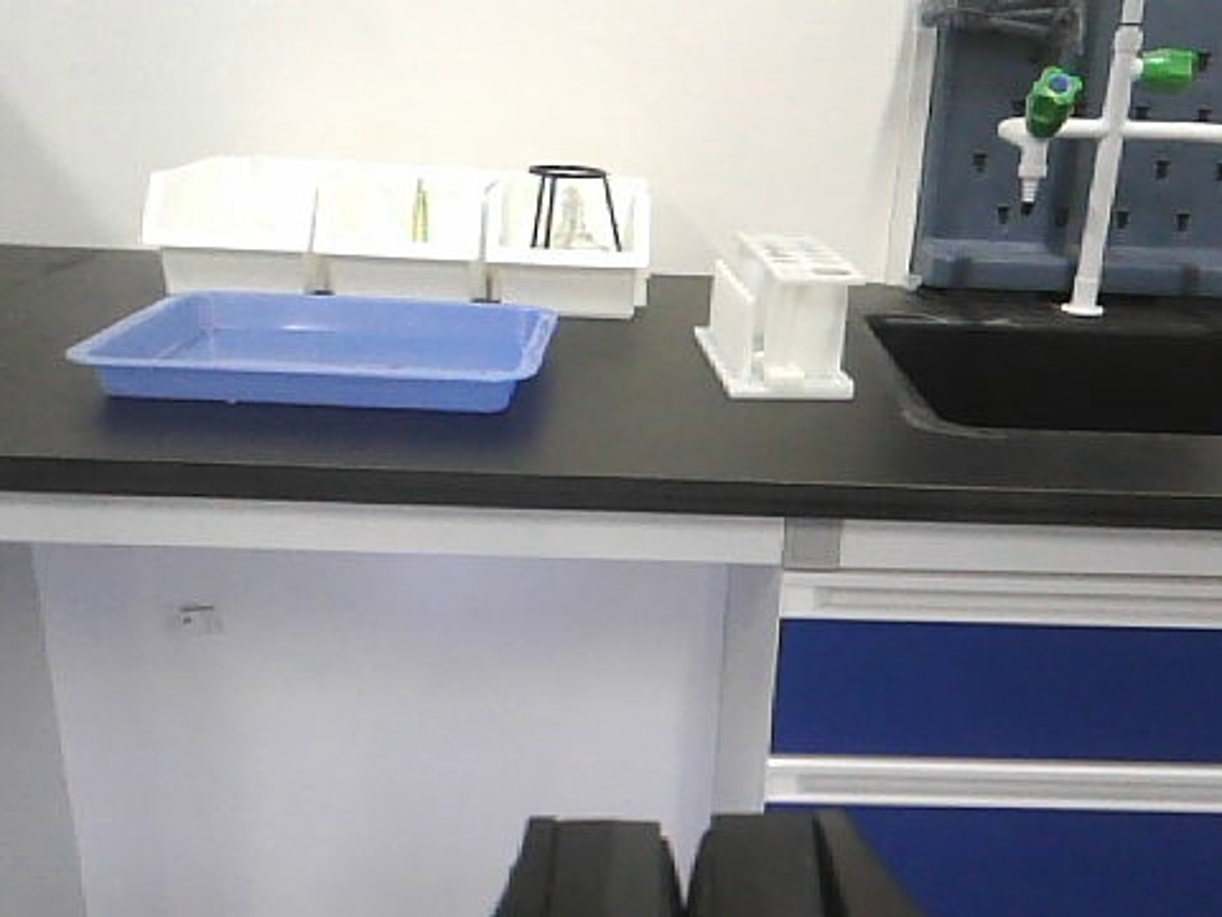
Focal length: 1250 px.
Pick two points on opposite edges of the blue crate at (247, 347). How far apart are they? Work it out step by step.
Actual span ≈ 33.2 cm
Edges: (88, 340), (541, 360)
Span in pixels = √((541 − 88)² + (360 − 340)²) = 453 px
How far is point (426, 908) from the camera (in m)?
1.371
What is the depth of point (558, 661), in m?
1.268
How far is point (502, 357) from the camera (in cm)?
106.9
